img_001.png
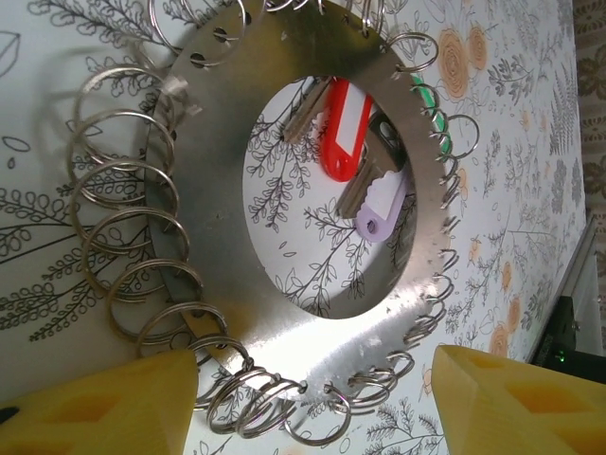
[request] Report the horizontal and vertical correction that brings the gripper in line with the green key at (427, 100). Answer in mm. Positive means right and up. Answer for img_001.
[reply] +56, +50
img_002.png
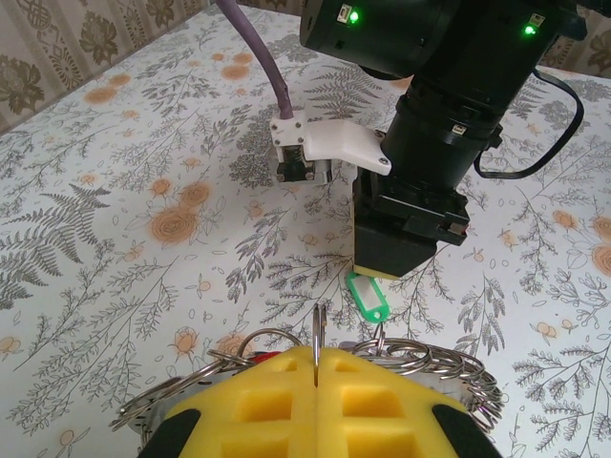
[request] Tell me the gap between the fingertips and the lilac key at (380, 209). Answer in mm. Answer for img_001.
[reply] 84
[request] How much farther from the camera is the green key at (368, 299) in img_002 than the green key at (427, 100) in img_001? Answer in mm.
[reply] 122
